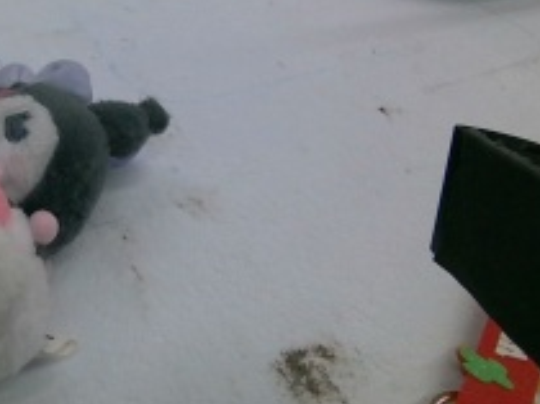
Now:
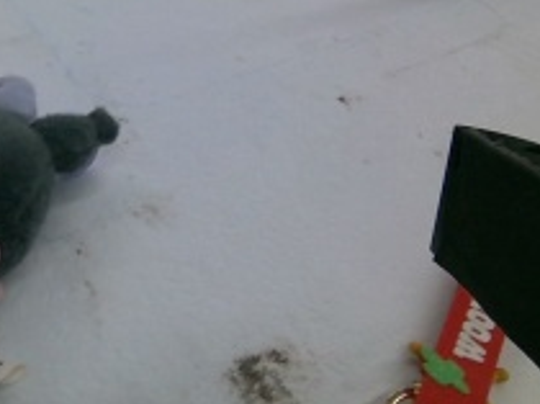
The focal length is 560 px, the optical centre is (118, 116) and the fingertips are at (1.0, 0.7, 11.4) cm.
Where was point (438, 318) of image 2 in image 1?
[481, 323]
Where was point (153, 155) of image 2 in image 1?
[196, 150]
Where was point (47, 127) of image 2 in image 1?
[103, 111]
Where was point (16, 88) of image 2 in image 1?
[73, 71]
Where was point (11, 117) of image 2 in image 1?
[70, 97]
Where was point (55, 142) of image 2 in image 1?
[111, 126]
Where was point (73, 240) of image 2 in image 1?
[119, 226]
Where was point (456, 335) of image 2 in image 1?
[497, 336]
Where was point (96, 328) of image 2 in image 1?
[143, 312]
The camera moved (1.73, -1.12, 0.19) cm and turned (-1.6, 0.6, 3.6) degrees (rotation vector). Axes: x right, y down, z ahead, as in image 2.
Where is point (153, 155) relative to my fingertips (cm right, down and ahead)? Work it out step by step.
Same point in image 1: (196, 150)
Lens distortion: small
With the camera's turn undone = (196, 150) rotated by (1.6, -0.6, -3.6) degrees = (191, 130)
Parallax in x = 191 − 153 = 38 px
Pixels from centre = 191 − 118 = 73 px
Depth = (focal length × move right − pixels from centre × move ahead) / parallax = (560 × 1.73 − 73 × 0.19) / 38 = (968.8 − 13.87) / 38 = 954.93 / 38 = 25.1 cm
Right of the camera = (x − centre x) × depth / focal length = (153 − 118) × 25.1 / 560 = 1.6 cm
Down from the camera = (y − centre y) × depth / focal length = (155 − 116) × 25.1 / 560 = 1.7 cm
From the fingertips = (right, down, depth) − fingertips = (1.6, 1.7, 25.1) − (1.0, 0.7, 11.4) = (0.6, 1.0, 13.7) cm
Is that point where the fingertips would close? no
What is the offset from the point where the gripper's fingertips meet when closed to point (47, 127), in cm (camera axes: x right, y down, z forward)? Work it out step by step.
Same point in image 1: (103, 111)
Lens distortion: small
With the camera's turn undone = (103, 111) rotated by (1.6, -0.6, -3.6) degrees = (96, 96)
Parallax in x = 96 − 47 = 49 px
Pixels from centre = 96 − 118 = -22 px
Depth = (focal length × move right − pixels from centre × move ahead) / parallax = (560 × 1.73 − (-22) × 0.19) / 49 = (968.8 − (-4.18)) / 49 = 972.98 / 49 = 19.9 cm
Right of the camera = (x − centre x) × depth / focal length = (47 − 118) × 19.9 / 560 = -2.5 cm
Down from the camera = (y − centre y) × depth / focal length = (127 − 116) × 19.9 / 560 = 0.4 cm
From the fingertips = (right, down, depth) − fingertips = (-2.5, 0.4, 19.9) − (1.0, 0.7, 11.4) = (-3.5, -0.3, 8.5) cm
Is that point where the fingertips would close? no
